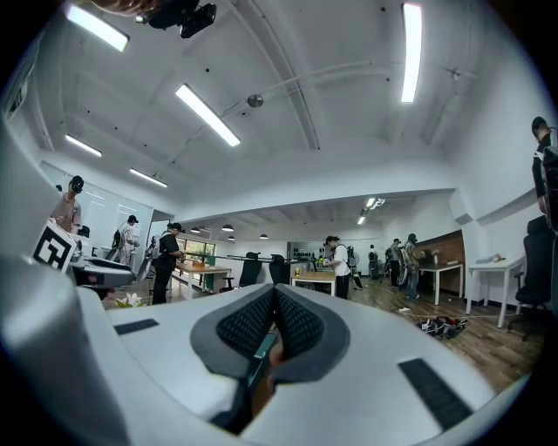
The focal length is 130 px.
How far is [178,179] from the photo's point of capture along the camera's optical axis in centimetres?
431.3

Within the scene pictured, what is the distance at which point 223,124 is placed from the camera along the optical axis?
1.566 meters

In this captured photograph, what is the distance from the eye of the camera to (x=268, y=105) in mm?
1892

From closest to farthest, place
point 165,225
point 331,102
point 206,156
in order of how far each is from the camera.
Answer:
1. point 331,102
2. point 165,225
3. point 206,156

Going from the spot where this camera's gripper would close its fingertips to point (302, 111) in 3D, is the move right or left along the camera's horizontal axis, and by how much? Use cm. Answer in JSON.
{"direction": "right", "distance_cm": 45.1}

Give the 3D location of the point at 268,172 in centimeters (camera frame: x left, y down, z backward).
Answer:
(22.3, -114.3, -307.9)

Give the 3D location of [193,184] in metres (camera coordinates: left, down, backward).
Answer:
(3.376, -1.440, -4.677)

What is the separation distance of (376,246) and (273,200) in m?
4.816

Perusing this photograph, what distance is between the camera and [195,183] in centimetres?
461.6

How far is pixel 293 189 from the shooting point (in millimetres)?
2663

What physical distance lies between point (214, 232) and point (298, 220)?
4206 millimetres

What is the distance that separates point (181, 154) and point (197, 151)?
0.575 m

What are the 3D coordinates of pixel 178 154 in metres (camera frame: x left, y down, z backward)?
(2.872, -1.903, -3.065)

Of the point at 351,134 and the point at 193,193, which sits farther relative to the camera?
the point at 193,193

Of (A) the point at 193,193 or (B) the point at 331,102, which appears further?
(A) the point at 193,193

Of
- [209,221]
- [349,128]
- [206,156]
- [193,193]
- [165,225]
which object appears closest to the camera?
[349,128]

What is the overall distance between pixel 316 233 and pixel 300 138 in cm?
405.1

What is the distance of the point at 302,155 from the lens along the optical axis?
109.04 inches

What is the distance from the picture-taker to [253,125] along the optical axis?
231.5cm

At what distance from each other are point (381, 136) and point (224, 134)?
3025 mm

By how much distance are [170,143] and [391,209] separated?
7844 mm

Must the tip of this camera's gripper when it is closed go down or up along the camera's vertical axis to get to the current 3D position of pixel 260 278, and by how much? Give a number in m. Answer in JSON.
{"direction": "down", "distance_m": 1.072}

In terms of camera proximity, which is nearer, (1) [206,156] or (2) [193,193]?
(1) [206,156]

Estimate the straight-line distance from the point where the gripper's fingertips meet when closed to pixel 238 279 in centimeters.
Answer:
288.5

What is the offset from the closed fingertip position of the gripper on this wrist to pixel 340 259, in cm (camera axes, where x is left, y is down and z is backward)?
(-119.7, 68.6, -218.8)

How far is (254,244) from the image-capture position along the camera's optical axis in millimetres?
6285

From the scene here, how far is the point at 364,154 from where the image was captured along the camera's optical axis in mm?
2162
